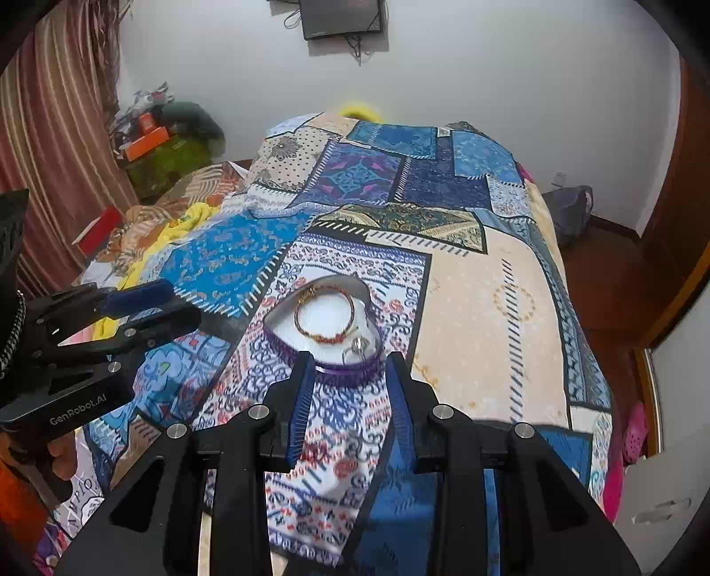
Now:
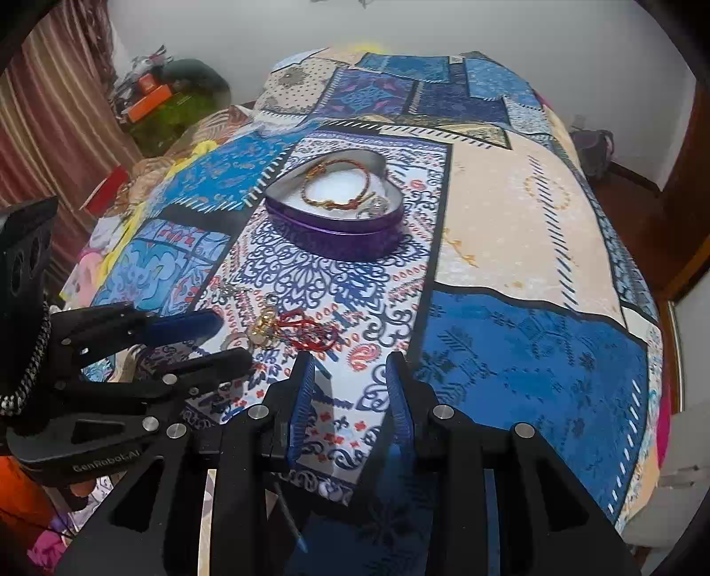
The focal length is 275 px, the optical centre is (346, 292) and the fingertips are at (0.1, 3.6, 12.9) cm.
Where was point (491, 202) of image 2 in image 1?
[460, 321]
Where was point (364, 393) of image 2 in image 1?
[345, 494]
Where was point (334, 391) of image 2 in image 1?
[324, 491]
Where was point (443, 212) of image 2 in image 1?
[416, 337]
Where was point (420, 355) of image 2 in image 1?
[386, 468]
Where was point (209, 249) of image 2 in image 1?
[212, 354]
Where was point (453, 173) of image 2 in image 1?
[429, 291]
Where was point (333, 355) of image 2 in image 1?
[323, 466]
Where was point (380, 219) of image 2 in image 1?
[361, 362]
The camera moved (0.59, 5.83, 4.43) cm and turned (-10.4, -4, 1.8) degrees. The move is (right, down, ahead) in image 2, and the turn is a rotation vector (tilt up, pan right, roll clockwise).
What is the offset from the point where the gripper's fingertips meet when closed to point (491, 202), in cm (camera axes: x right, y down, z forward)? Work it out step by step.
Same point in image 1: (460, 321)
Lens distortion: too large to triangulate
Depth by eye: about 20.5 cm
Right of the camera: about 12.6 cm
Down from the camera: about -7.8 cm
Offset = (right, down, depth) - fingertips = (12.6, -7.8, 20.5) - (0.1, 3.6, 12.9) = (12.5, -11.4, 7.6) cm
If I closed now, would that point be between the fingertips? no
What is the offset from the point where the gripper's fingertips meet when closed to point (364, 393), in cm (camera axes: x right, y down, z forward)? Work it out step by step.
Same point in image 1: (345, 494)
Lens distortion: too large to triangulate
Depth by eye: about 12.2 cm
Right of the camera: about 0.9 cm
Down from the camera: about 4.7 cm
Offset = (right, down, depth) - fingertips = (0.9, 4.7, 12.2) - (0.1, 3.6, 12.9) = (0.8, 1.1, -0.7) cm
If I closed now, would that point be between the fingertips? yes
